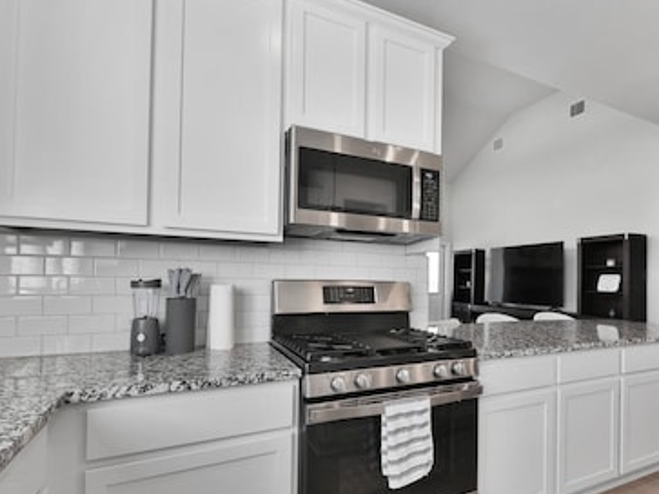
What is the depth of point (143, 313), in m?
1.715
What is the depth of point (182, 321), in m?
1.753
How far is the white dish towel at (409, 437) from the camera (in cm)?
161.6
